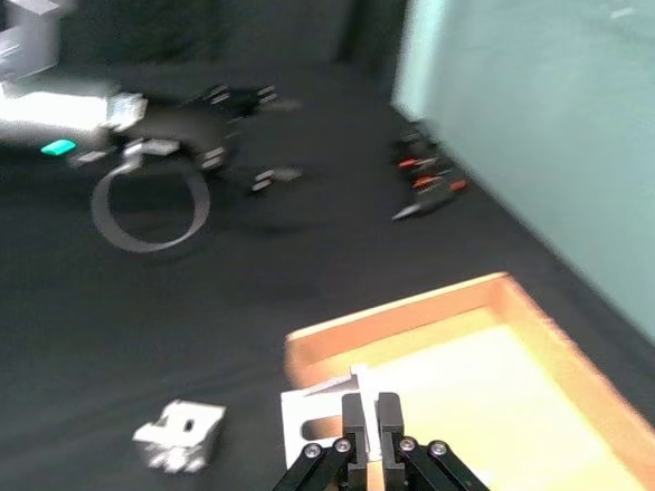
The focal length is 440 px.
camera-nearest of the point at (424, 131) and the point at (535, 459): the point at (535, 459)
lens-to-point at (316, 463) distance: 12.8 centimeters
range the point at (316, 463) to the point at (424, 131): 49.7 centimeters
deeper object, the point at (265, 420) vs the point at (438, 47): the point at (438, 47)
the point at (321, 27) z-depth: 83.2 centimeters
distance from camera to the point at (313, 85): 72.6 centimeters
